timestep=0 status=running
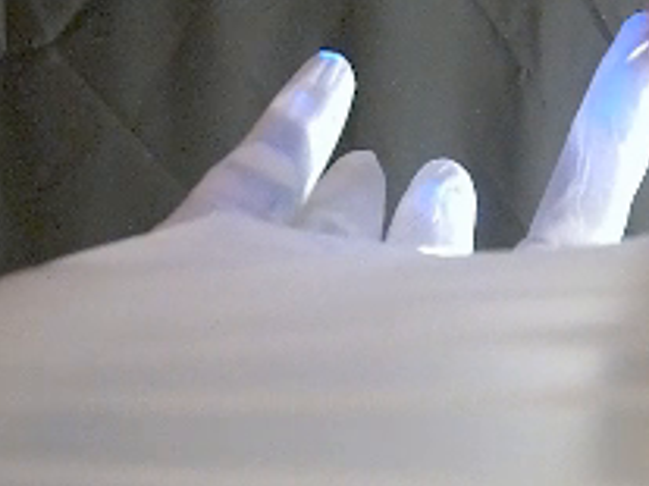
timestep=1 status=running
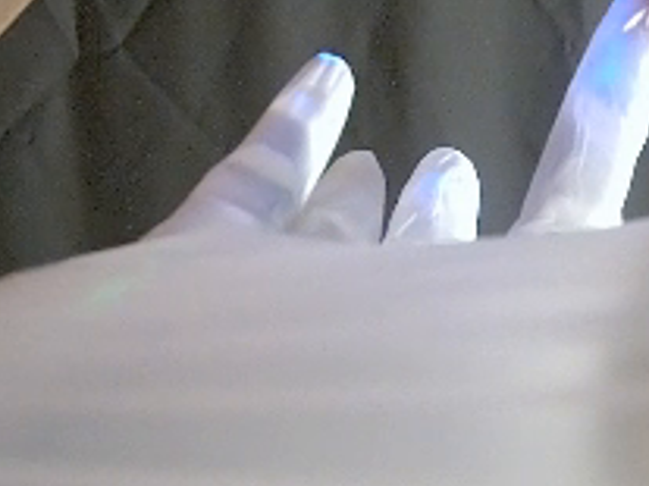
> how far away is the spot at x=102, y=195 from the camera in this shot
Roughly 626 mm.
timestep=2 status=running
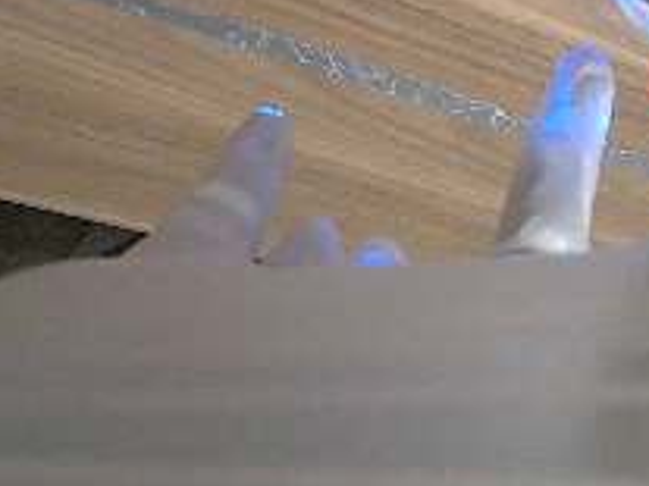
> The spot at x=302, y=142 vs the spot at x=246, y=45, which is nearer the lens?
The spot at x=246, y=45.
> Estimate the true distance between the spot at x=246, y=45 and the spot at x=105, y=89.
Roughly 102 mm.
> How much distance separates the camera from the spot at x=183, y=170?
Roughly 513 mm.
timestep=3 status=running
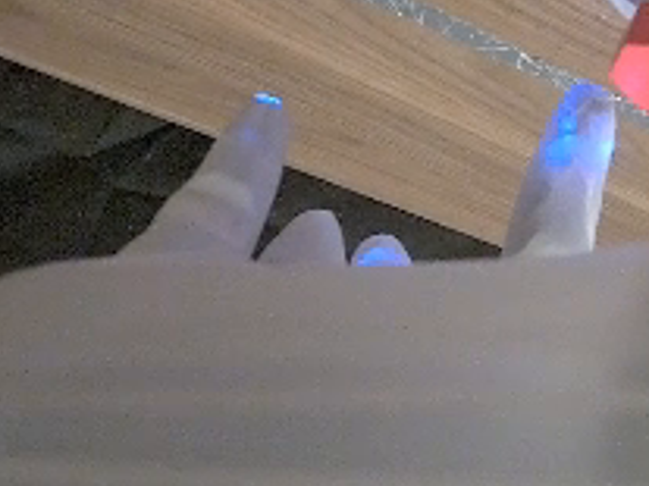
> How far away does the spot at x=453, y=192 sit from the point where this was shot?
Roughly 587 mm.
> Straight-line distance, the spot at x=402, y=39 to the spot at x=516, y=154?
Roughly 139 mm.
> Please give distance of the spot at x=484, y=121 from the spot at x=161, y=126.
Roughly 281 mm.
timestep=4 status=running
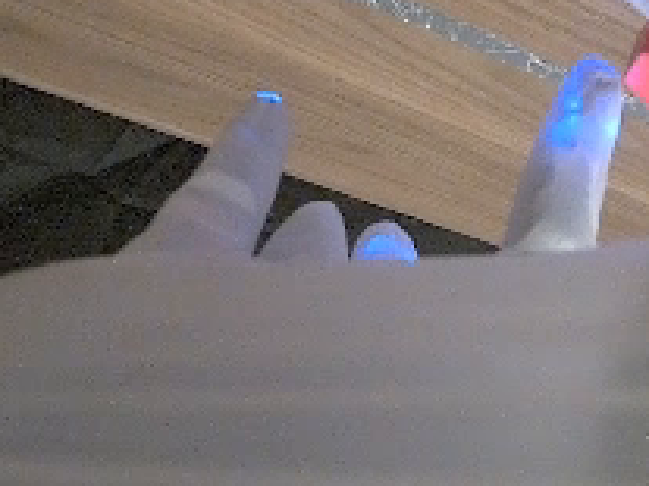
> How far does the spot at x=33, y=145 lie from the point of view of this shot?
Roughly 588 mm.
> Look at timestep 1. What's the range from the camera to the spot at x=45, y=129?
Roughly 610 mm.
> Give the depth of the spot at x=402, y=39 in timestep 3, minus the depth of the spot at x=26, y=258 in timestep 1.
-215 mm.
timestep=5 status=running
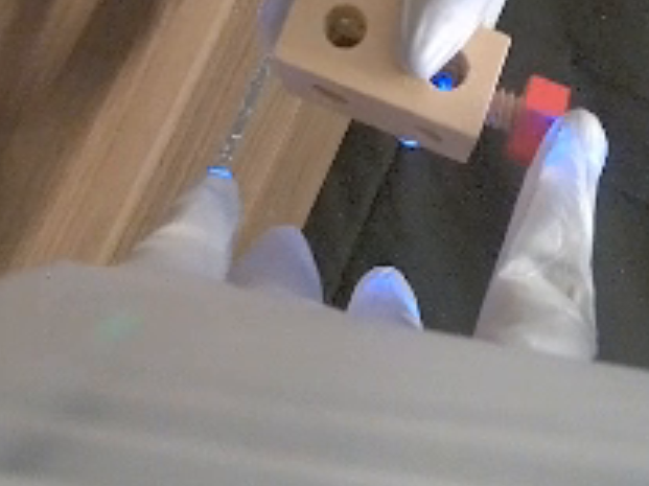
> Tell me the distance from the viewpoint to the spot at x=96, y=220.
Roughly 327 mm.
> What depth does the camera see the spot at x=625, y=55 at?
Roughly 661 mm.
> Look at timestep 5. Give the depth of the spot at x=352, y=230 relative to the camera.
Roughly 673 mm.
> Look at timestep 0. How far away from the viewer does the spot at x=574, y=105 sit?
Roughly 638 mm.
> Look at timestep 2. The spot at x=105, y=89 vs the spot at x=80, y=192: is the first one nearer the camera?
Yes.
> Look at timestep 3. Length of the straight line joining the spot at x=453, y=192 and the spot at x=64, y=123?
Roughly 315 mm.
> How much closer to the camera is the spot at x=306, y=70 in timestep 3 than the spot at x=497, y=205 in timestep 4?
98 mm.
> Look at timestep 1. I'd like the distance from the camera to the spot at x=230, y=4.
Roughly 590 mm.
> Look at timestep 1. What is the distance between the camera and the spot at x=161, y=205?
Roughly 631 mm.
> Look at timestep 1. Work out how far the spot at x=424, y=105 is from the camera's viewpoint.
Roughly 622 mm.
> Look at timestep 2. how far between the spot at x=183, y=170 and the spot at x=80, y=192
Roughly 90 mm.
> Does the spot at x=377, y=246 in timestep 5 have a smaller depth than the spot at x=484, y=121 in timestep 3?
No.
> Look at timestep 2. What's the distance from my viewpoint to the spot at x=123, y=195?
Roughly 551 mm.
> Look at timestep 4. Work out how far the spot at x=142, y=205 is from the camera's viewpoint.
Roughly 601 mm.
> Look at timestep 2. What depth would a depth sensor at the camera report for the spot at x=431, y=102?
Roughly 407 mm.
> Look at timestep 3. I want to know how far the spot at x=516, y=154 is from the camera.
Roughly 506 mm.
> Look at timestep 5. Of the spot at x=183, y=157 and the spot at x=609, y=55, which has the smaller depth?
The spot at x=183, y=157.
